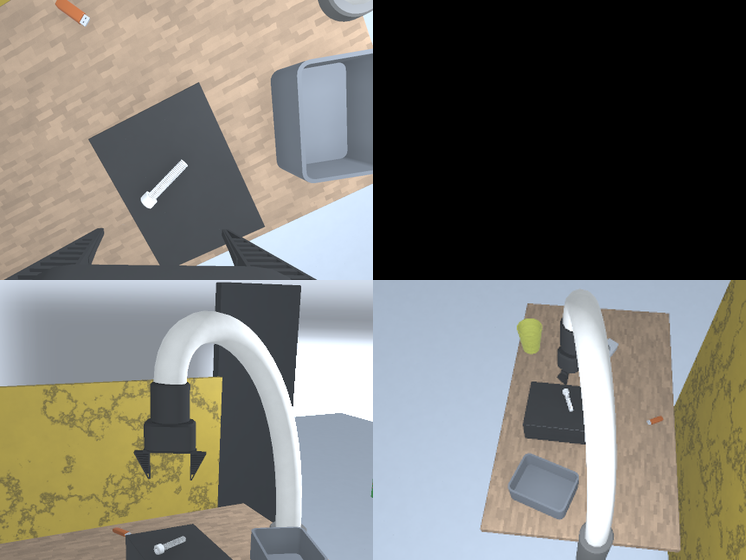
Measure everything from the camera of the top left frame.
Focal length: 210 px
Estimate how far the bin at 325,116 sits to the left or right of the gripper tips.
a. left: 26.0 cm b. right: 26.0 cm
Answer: b
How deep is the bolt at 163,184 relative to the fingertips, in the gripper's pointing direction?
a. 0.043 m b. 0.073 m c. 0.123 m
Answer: c
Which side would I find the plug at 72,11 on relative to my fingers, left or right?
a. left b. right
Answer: a
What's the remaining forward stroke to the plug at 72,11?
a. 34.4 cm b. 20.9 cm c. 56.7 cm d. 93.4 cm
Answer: b
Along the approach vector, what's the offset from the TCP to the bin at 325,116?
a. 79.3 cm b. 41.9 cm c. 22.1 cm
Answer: c
